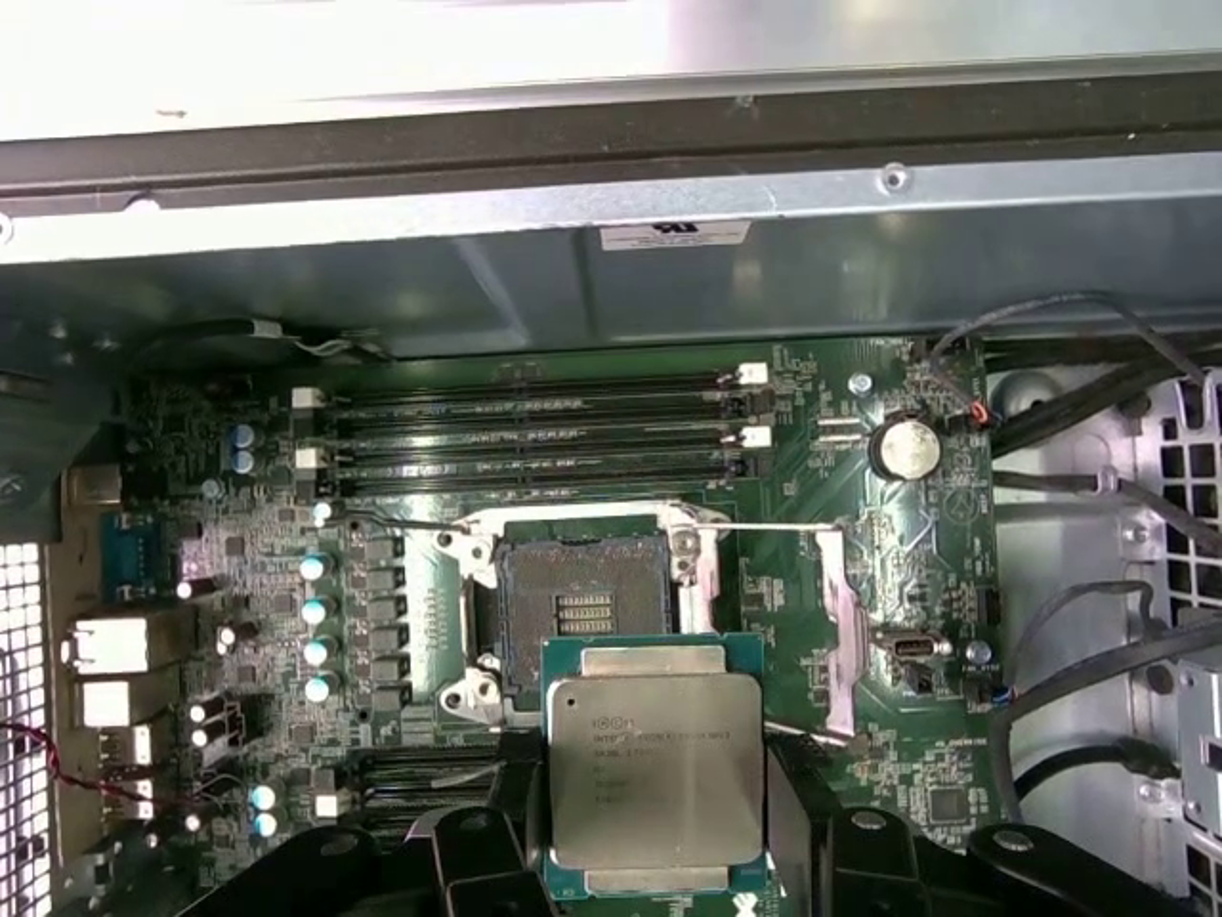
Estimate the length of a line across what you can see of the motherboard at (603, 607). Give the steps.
True size ≈ 30.0 cm
Edge pixels: (79, 638), (996, 585)
Size in the image = sqrt((996 - 79)^2 + (638 - 585)^2) = 919 px
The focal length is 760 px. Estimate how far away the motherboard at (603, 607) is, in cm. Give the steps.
Depth = focal length * true size / size in the image = 760 * 30.0 / 919 = 24.8 cm
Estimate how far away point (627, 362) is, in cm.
26.1
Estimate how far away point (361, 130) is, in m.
0.116
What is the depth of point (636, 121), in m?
0.114
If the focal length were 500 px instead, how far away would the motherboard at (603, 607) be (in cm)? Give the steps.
Depth = focal length * true size / size in the image = 500 * 30.0 / 919 = 16.3 cm
